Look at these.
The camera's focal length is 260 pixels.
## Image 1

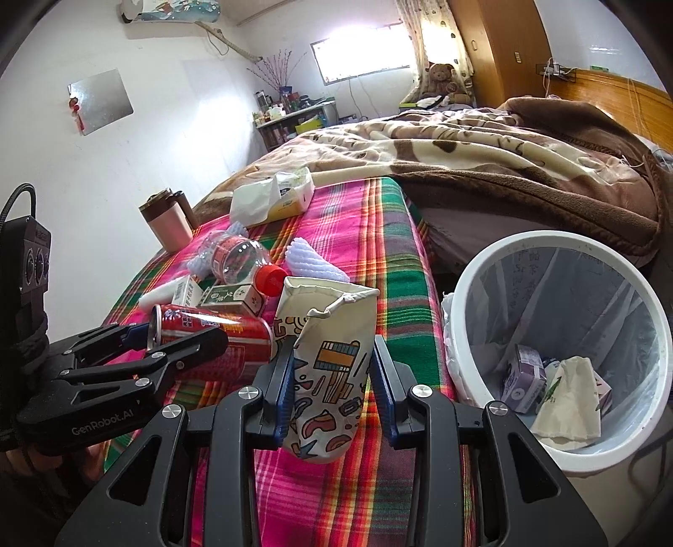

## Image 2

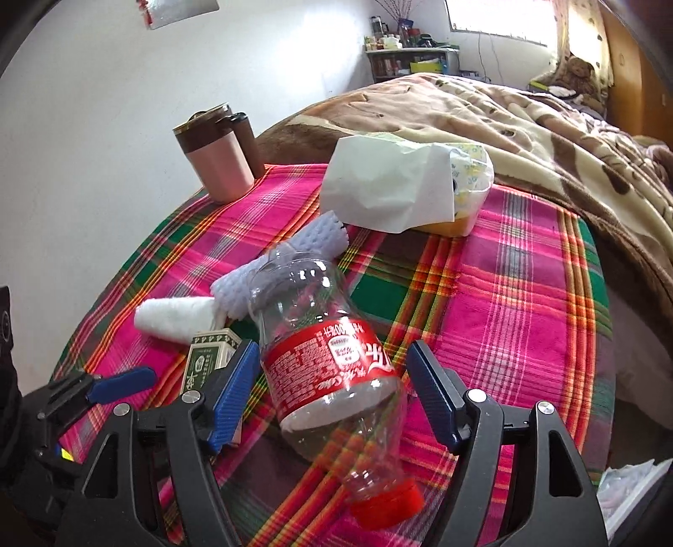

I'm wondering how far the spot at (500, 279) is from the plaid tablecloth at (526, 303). About 2.8 centimeters.
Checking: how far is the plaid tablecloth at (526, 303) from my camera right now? About 14.4 centimeters.
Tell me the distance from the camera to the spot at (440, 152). About 15.4 centimeters.
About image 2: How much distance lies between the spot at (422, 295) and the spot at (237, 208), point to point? About 24.7 centimeters.
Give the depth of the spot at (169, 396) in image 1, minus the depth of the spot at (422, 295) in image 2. 2.8 centimeters.
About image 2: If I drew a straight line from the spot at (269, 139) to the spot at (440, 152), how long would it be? About 52.5 centimeters.
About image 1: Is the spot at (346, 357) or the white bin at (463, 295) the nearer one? The spot at (346, 357).
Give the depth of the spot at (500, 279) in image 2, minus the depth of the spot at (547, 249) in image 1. -4.6 centimeters.
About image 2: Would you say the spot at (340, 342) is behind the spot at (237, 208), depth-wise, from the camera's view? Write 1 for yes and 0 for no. 0
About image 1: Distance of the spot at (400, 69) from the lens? About 185.9 centimeters.
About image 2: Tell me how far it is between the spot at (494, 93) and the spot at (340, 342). About 118.6 centimeters.
